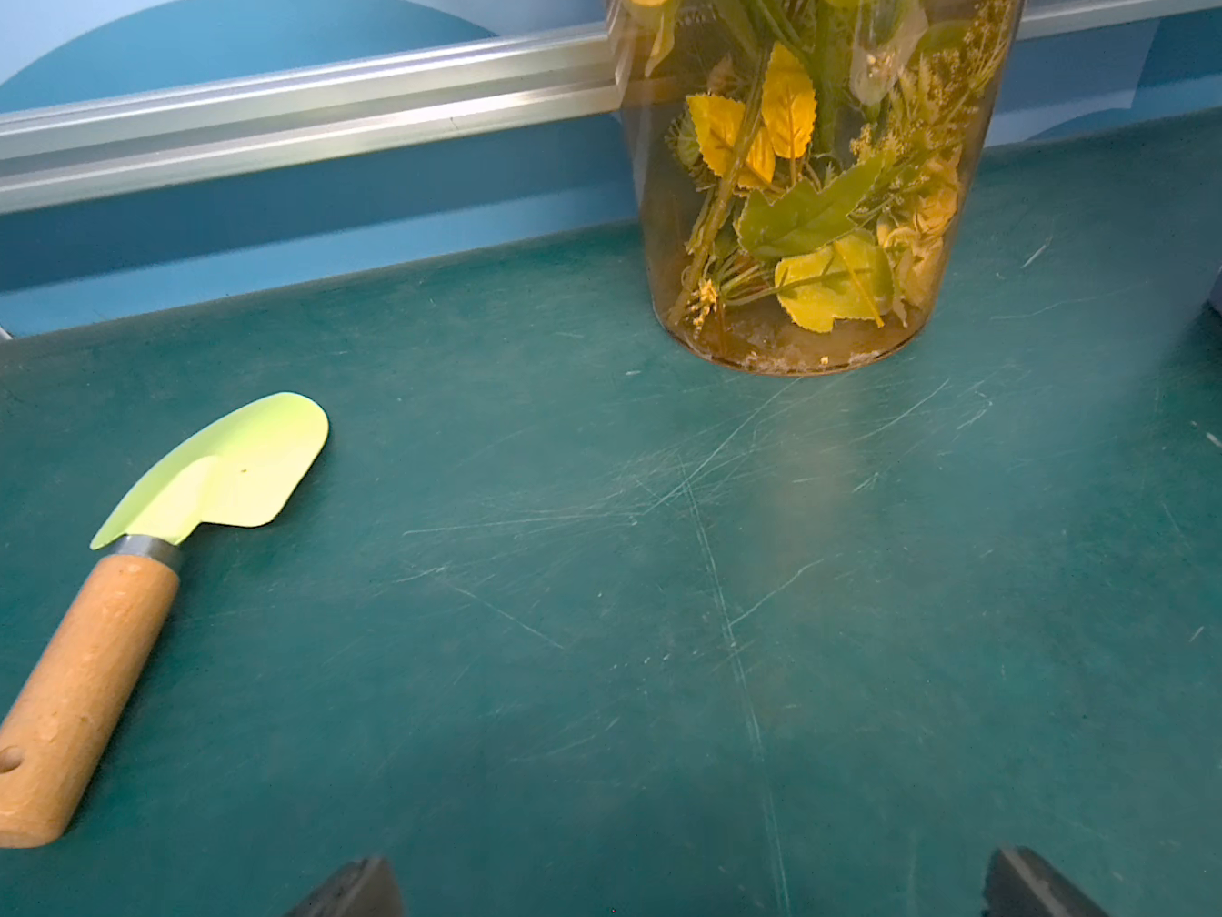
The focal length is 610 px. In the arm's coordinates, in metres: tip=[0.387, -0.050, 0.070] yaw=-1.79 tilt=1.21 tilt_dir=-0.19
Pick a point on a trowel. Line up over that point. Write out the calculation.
Trowel: at (143, 587)
Going straight down, the gripper lands at: (713, 913)
Offset right in the picture ~ -0.177 m
Offset up in the picture ~ 0.080 m
Picture right, in the arm's axes = (cos(yaw), sin(yaw)) = (cos(-1.79), sin(-1.79)) = (-0.217, -0.976)
Picture up, in the arm's axes = (-sin(yaw), cos(yaw)) = (0.976, -0.217)
Move = offset right * picture right + offset up * picture up = -0.177 * (-0.217, -0.976) + 0.080 * (0.976, -0.217) = (0.116, 0.155) m
New position = tip + move = (0.387, -0.050) + (0.116, 0.155) = (0.503, 0.105) m
Distance to move = sqrt(0.116**2 + 0.155**2) = 0.194 m
Already lined up (within 0.02 m)? 0.194 >= 0.02, so no
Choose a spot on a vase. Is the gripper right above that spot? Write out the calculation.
Vase: at (814, 207)
Going straight down, the gripper lands at: (713, 913)
Offset right in the picture ~ 0.042 m
Offset up in the picture ~ 0.185 m
Picture right, in the arm's axes = (cos(yaw), sin(yaw)) = (cos(-1.79), sin(-1.79)) = (-0.217, -0.976)
Picture up, in the arm's axes = (-sin(yaw), cos(yaw)) = (0.976, -0.217)
Move = offset right * picture right + offset up * picture up = 0.042 * (-0.217, -0.976) + 0.185 * (0.976, -0.217) = (0.171, -0.081) m
New position = tip + move = (0.387, -0.050) + (0.171, -0.081) = (0.558, -0.131) m
Distance to move = sqrt(0.171**2 + (-0.081)**2) = 0.189 m
Lined up (within 0.02 m)? 0.189 >= 0.02, so no
